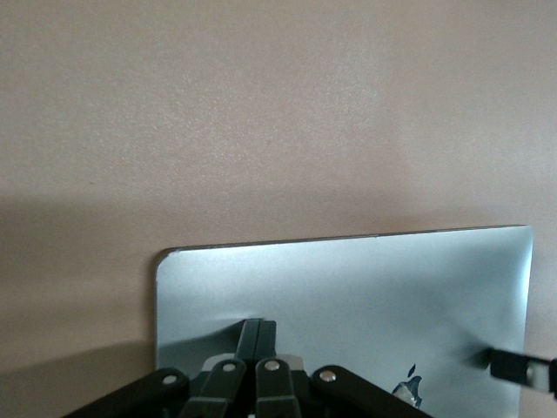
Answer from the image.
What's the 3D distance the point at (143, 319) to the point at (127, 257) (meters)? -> 0.028 m
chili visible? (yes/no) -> no
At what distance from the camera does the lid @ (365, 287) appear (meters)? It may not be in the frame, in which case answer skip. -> 0.196 m
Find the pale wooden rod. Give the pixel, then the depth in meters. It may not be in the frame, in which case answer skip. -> skip
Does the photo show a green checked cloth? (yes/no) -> no
